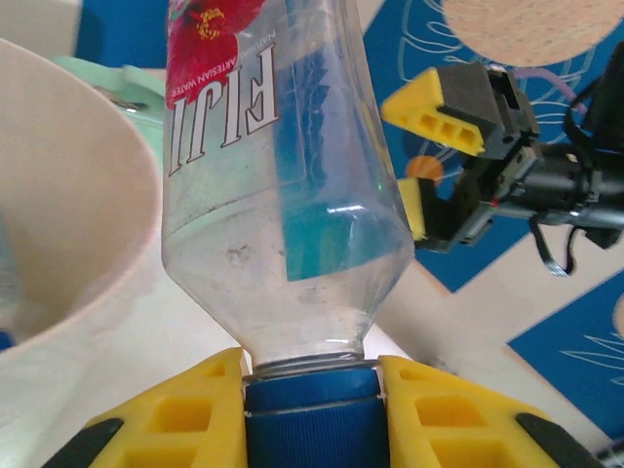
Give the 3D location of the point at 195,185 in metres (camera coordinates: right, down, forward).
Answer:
(-0.027, -0.011, 0.089)

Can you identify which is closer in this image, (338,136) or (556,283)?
(338,136)

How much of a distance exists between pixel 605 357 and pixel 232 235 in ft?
2.43

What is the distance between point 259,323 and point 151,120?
389 mm

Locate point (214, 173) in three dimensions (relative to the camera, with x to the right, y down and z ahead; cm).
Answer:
(-2.3, -1.4, 8.8)

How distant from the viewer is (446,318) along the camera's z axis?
0.72 metres

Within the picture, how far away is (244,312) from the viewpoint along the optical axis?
0.275 feet

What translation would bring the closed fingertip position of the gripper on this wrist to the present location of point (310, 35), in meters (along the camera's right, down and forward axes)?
(-0.002, -0.083, 0.000)

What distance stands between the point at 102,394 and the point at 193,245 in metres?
0.43

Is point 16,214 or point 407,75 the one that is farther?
point 407,75

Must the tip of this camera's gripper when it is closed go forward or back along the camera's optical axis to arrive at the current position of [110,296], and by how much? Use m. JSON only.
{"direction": "forward", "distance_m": 0.088}

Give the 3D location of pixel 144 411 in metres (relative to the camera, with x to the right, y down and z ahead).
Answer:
(-0.029, 0.031, 0.066)

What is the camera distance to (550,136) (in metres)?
0.55

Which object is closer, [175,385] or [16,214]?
[175,385]

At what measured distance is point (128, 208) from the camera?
0.28 metres

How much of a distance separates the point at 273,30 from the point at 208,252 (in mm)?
57

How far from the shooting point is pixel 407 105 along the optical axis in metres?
0.23

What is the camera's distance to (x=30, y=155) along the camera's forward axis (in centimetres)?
31.0

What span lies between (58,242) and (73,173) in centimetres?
8.1

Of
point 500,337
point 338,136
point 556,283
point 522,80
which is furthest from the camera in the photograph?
point 500,337

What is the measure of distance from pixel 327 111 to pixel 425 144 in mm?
595

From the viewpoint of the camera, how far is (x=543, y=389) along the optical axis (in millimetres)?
673

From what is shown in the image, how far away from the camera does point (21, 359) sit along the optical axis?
149mm

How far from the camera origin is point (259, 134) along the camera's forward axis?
0.285ft

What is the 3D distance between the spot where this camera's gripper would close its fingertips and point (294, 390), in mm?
21

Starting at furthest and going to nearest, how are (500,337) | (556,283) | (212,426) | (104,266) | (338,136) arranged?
(500,337), (556,283), (104,266), (338,136), (212,426)

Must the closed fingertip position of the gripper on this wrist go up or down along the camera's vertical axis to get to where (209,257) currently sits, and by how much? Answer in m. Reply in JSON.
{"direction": "up", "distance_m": 0.030}
